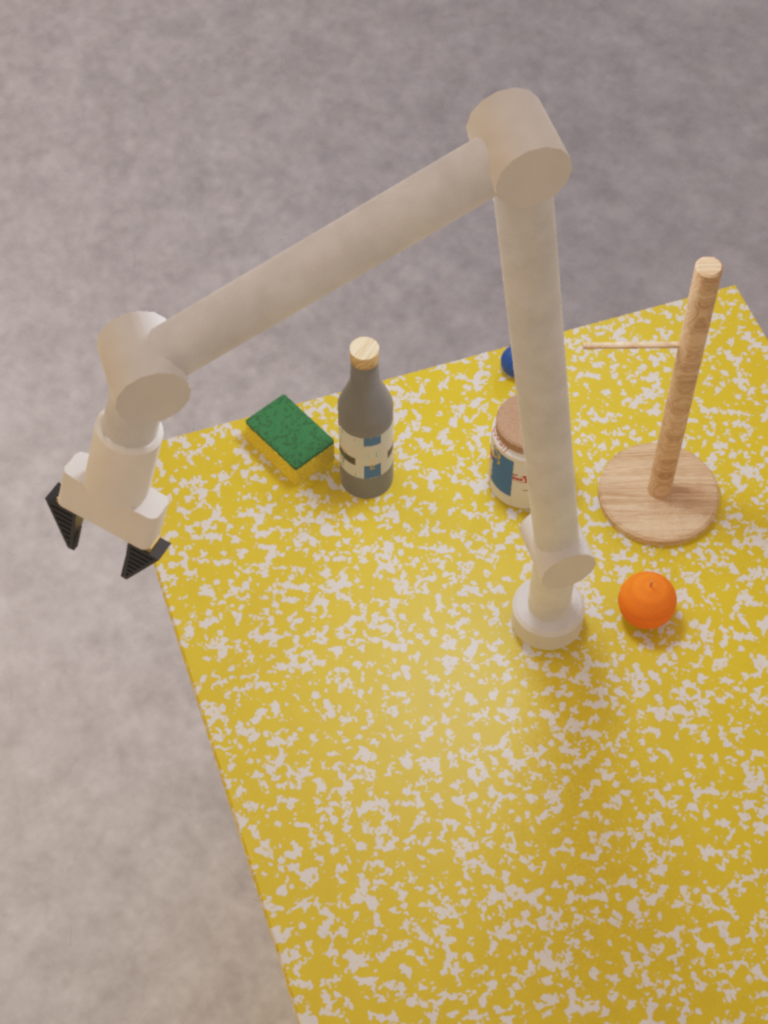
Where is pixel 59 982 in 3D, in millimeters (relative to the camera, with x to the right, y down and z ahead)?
(-440, 638, 2389)

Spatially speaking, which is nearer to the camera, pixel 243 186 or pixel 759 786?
pixel 759 786

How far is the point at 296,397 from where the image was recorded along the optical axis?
2.94 m

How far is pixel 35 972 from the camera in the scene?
7.864 feet

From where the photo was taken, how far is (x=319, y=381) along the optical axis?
2961 mm

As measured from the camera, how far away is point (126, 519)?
1456mm

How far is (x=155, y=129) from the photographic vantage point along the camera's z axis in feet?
10.81

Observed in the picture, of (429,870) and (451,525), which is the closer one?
(429,870)

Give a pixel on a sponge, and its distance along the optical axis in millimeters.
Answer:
(290,439), 1983 millimeters

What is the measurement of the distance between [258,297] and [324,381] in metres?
1.66

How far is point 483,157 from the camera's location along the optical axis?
126.4cm

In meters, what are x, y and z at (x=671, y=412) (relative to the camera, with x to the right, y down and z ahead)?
(0.300, -0.104, 1.836)

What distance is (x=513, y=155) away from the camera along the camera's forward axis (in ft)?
4.08

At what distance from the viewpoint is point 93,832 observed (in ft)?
8.24

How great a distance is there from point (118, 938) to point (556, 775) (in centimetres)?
88.9

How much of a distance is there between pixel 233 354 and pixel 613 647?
129.2cm

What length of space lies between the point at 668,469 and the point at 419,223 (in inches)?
28.15

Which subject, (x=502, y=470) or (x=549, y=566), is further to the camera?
(x=502, y=470)
